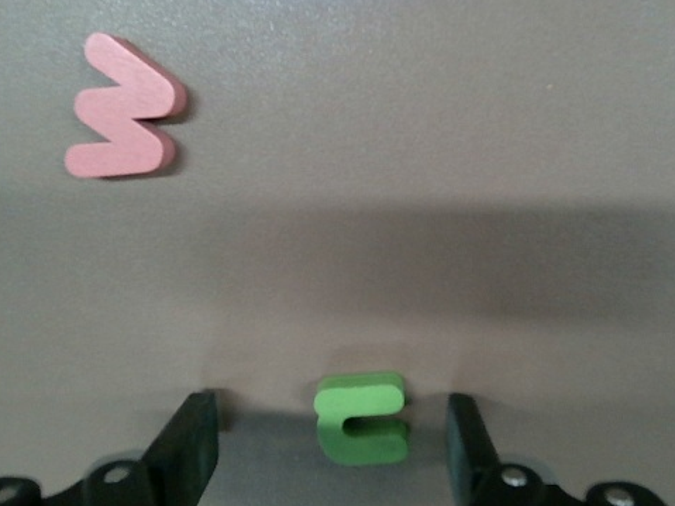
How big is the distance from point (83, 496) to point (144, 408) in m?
0.050

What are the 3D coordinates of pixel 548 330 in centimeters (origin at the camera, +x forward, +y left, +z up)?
(14.5, -5.7, -2.1)

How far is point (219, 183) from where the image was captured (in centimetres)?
14.6

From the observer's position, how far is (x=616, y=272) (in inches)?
5.52

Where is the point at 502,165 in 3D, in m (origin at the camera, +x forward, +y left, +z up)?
(0.137, -0.042, 0.022)

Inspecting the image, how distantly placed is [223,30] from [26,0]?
0.052 m

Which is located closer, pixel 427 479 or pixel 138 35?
pixel 138 35

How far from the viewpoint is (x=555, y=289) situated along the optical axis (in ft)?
0.468

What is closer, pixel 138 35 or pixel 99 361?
pixel 138 35

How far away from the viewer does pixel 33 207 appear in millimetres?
152

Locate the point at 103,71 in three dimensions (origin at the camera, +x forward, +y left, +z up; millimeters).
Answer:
(135, 58, 45)

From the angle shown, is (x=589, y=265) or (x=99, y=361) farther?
(x=99, y=361)

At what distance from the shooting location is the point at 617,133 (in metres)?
0.132

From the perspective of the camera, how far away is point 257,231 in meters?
0.147

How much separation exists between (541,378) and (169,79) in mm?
126

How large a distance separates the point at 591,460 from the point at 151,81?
156 mm

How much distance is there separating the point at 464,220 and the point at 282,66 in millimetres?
61

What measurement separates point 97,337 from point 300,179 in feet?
0.243

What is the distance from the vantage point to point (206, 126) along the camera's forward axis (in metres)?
0.143

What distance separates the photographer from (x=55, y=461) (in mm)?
170

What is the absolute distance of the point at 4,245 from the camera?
156mm
